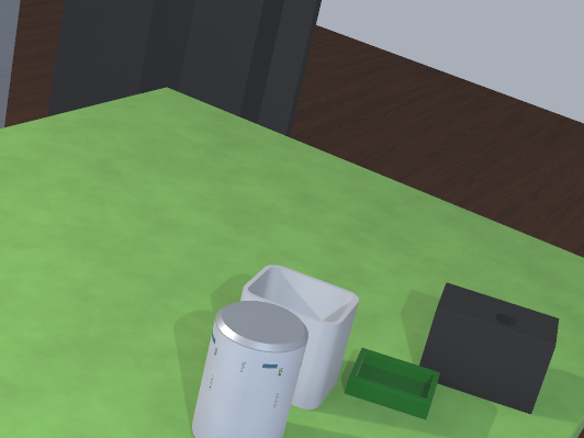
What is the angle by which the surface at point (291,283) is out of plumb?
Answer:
0°.
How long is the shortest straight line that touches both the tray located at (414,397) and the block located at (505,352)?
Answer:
0.011 meters.
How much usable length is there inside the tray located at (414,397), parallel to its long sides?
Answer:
0.068 meters.
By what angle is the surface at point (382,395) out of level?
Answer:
90°.
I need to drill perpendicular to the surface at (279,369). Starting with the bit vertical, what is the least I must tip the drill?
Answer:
90°.
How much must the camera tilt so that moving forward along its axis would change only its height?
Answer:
67°.
